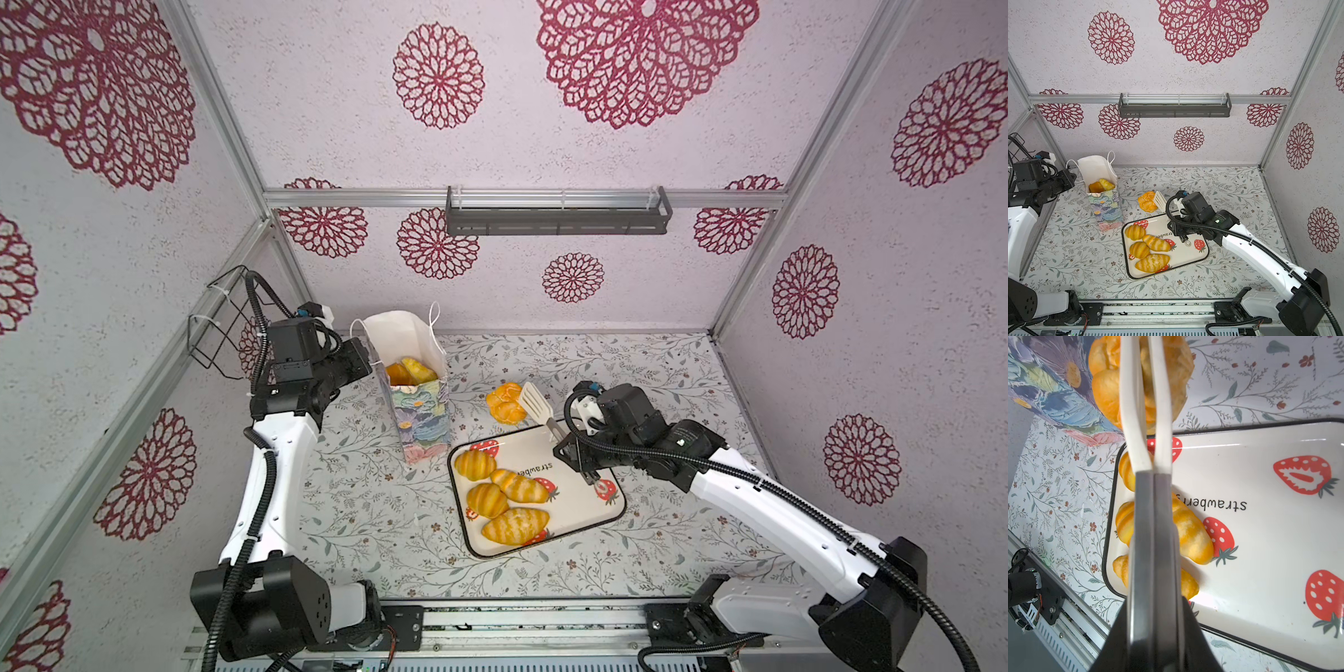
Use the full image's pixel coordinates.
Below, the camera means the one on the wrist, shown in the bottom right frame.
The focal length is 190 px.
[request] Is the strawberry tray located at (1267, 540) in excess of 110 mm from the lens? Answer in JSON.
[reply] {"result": true}
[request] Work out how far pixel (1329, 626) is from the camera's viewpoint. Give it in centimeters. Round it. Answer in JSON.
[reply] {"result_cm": 23}
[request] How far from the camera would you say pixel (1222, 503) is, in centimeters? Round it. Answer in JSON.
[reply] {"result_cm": 29}
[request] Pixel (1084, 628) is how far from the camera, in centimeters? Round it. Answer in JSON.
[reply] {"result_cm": 35}
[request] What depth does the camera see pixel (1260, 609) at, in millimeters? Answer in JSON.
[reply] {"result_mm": 255}
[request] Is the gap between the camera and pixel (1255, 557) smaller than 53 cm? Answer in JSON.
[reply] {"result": true}
